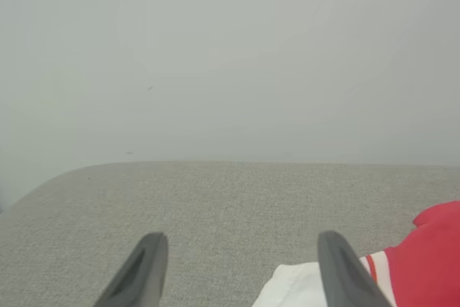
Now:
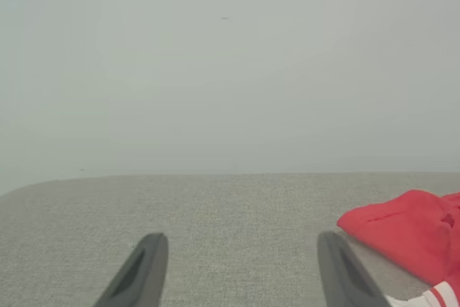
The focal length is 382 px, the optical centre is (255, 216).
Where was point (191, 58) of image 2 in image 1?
[250, 38]
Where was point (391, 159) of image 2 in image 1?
[459, 152]
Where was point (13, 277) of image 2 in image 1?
[70, 263]
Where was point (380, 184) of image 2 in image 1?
[456, 180]
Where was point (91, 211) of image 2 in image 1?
[147, 197]
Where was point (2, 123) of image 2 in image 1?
[58, 104]
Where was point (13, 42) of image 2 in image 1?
[71, 21]
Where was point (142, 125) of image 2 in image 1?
[195, 109]
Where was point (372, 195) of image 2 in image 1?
[449, 193]
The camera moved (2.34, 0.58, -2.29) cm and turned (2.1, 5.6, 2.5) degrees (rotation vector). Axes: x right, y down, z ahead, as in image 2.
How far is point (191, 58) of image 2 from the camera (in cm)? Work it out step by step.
In image 1: (250, 38)
Lens distortion: small
Corrected for the turn = (250, 38) rotated by (-2.1, -5.6, -2.5) degrees = (205, 55)
Disparity in x = 205 - 191 = 14 px
Pixels from centre = 205 - 255 = -50 px
Depth = (focal length * move right - pixels from centre * move ahead) / disparity = (382 * 2.34 - (-50) * (-2.29)) / 14 = (893.88 - 114.5) / 14 = 779.38 / 14 = 55.7 cm
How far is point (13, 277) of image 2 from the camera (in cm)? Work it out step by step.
In image 1: (70, 263)
Lens distortion: small
Corrected for the turn = (70, 263) rotated by (-2.1, -5.6, -2.5) degrees = (23, 290)
Disparity in y = 290 - 277 = 13 px
Pixels from centre = 290 - 216 = 74 px
Depth = (focal length * move down - pixels from centre * move ahead) / disparity = (382 * 0.58 - 74 * (-2.29)) / 13 = (221.56 - (-169.46)) / 13 = 391.02 / 13 = 30.1 cm
